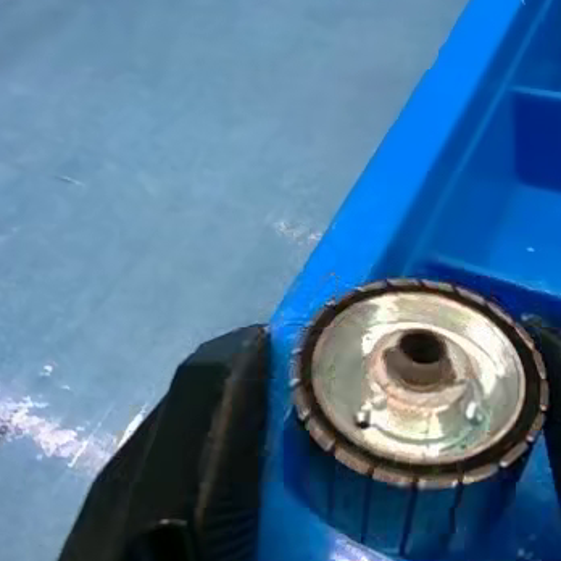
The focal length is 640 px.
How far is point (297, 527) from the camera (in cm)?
9.4
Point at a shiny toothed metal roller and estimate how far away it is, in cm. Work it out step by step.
Position in the image: (419, 386)
Endpoints: (355, 539), (462, 288)
Span in the image = √((462 - 355)² + (539 - 288)²) = 273 px
Real span ≈ 4.1 cm
Distance = focal length × real span / span in the image = 640 × 4.1 / 273 = 9.6 cm
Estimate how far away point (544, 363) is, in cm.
9.6
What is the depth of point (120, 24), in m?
0.312
